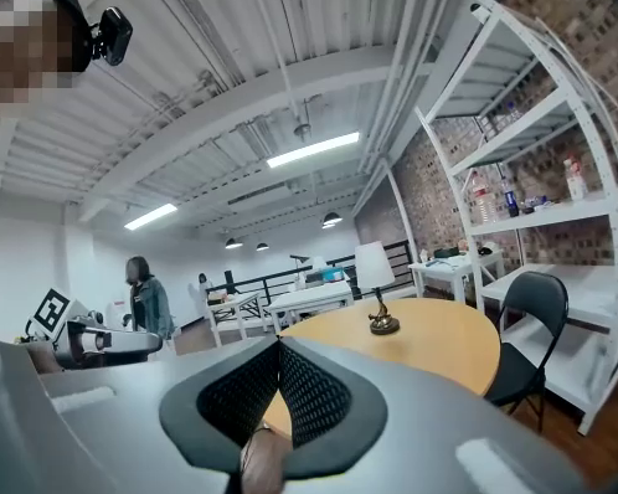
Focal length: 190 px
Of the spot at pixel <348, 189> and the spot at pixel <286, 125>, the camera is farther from the spot at pixel <348, 189>.
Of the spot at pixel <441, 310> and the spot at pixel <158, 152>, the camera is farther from the spot at pixel <158, 152>.
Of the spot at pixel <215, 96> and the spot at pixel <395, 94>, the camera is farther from the spot at pixel <395, 94>.
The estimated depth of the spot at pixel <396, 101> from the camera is 5.9 feet.
